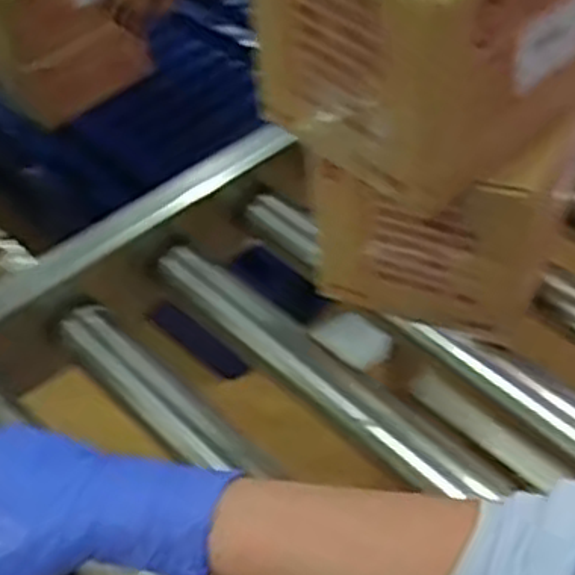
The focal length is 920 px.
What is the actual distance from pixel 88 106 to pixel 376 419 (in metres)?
1.349

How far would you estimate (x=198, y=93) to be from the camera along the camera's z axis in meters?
1.941

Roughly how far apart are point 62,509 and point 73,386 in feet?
1.069

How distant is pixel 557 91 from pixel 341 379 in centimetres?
26.1

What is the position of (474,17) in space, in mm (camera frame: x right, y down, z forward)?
(103, -148, 494)

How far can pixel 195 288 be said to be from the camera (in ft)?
2.526

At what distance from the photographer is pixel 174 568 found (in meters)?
0.402

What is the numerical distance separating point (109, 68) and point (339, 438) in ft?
4.292

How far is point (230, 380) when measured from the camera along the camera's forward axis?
724 mm

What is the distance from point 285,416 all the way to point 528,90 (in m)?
0.298

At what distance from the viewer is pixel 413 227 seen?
646 mm

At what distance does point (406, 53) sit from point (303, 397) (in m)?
0.290

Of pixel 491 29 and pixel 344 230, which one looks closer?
pixel 491 29

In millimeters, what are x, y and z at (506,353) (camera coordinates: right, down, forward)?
(167, 50, 697)

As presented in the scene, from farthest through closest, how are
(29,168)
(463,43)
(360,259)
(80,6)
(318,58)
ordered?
(29,168) → (80,6) → (360,259) → (318,58) → (463,43)

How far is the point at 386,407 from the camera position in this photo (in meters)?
0.674

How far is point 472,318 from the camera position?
2.254ft

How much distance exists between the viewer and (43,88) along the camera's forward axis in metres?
1.755

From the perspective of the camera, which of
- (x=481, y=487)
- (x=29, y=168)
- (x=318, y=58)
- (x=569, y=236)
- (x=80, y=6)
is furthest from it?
(x=29, y=168)

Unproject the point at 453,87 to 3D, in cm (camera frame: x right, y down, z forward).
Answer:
(9.6, -11.7, 52.5)

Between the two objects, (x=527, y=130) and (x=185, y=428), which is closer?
(x=527, y=130)

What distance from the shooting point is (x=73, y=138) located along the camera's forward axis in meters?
1.858

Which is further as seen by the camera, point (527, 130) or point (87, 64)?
point (87, 64)
